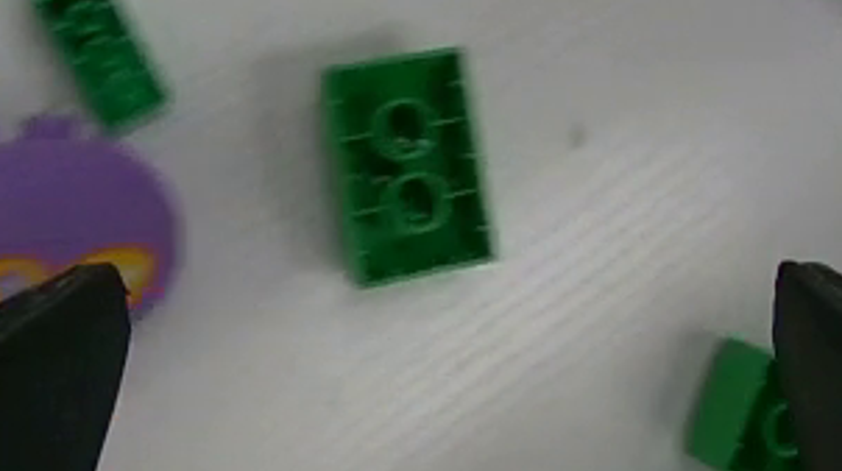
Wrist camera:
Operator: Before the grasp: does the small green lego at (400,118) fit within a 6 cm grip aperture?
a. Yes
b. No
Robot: a
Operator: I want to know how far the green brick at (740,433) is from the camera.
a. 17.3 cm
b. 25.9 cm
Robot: b
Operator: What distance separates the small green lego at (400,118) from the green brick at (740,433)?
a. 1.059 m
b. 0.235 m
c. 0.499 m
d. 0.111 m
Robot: d
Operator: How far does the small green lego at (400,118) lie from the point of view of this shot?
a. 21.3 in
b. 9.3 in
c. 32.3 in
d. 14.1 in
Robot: b
